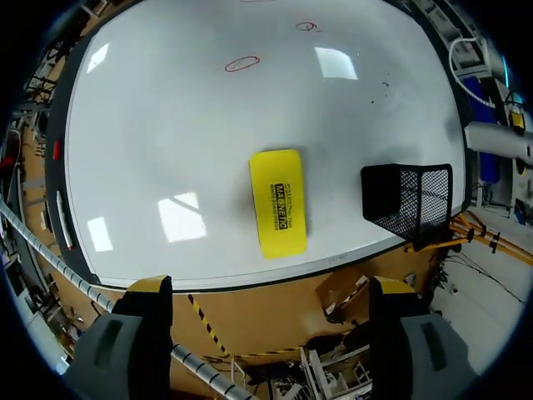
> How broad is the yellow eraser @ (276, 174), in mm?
48 mm
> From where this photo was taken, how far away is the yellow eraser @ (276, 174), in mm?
161 mm
